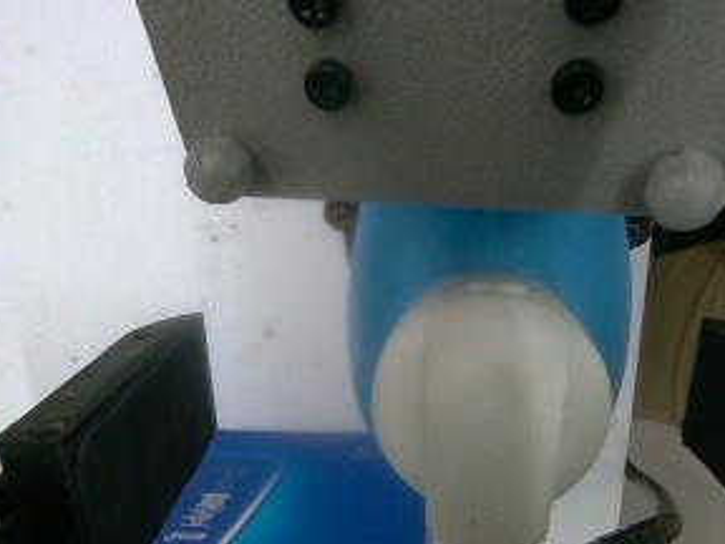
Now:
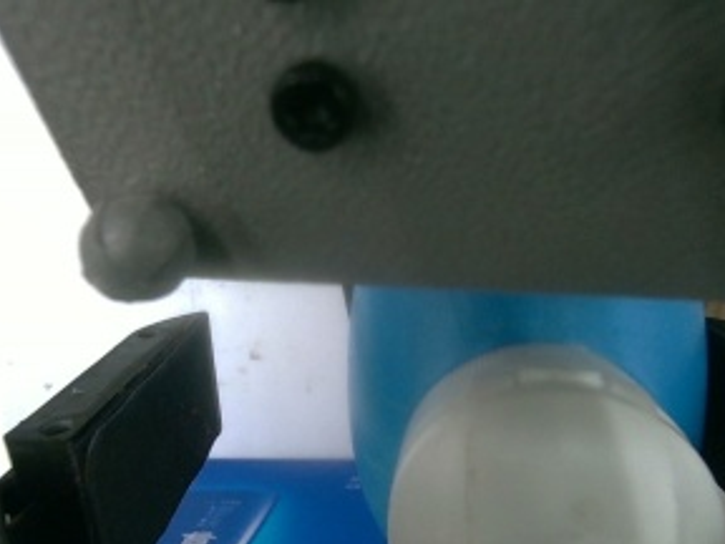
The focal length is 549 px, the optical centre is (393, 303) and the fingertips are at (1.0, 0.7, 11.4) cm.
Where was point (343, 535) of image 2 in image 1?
[349, 497]
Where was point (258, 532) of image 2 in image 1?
[270, 493]
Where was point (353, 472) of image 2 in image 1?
[359, 444]
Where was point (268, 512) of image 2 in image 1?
[279, 477]
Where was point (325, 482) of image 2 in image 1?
[333, 452]
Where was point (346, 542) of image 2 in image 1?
[352, 504]
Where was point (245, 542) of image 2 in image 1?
[259, 502]
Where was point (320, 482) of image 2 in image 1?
[328, 452]
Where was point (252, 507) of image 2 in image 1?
[265, 473]
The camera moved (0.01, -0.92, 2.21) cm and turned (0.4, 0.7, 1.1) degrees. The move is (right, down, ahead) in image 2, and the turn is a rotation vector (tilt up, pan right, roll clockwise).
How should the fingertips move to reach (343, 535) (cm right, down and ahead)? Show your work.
Match in image 1: (349, 497)
Lens distortion: small
With the camera's turn undone = (349, 497) rotated by (-0.4, -0.7, -1.1) degrees = (346, 502)
Shift in y = 502 - 535 = -33 px
Pixels from centre = 502 - 303 = 199 px
Depth = (focal length · move down - pixels from centre · move ahead) / shift = (549 · (-0.92) - 199 · 2.21) / (-33) = (-505.08 - 439.79) / (-33) = -944.87 / (-33) = 28.6 cm
Right of the camera = (x - centre x) · depth / focal length = (343 - 393) · 28.6 / 549 = -2.6 cm
Down from the camera = (y - centre y) · depth / focal length = (535 - 303) · 28.6 / 549 = 12.1 cm
Offset = (right, down, depth) - fingertips = (-2.6, 12.1, 28.6) - (1.0, 0.7, 11.4) = (-3.6, 11.4, 17.2) cm
Between the fingers? no
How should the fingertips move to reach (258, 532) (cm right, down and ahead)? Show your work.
Match in image 1: (270, 493)
Lens distortion: small
With the camera's turn undone = (270, 493) rotated by (-0.4, -0.7, -1.1) degrees = (266, 500)
Shift in y = 500 - 532 = -32 px
Pixels from centre = 500 - 303 = 197 px
Depth = (focal length · move down - pixels from centre · move ahead) / shift = (549 · (-0.92) - 197 · 2.21) / (-32) = (-505.08 - 435.37) / (-32) = -940.45 / (-32) = 29.4 cm
Right of the camera ≈ -7.3 cm
Down from the camera ≈ 12.4 cm
Offset = (right, down, depth) - fingertips = (-7.3, 12.4, 29.4) - (1.0, 0.7, 11.4) = (-8.3, 11.7, 18.0) cm
Between the fingers? no
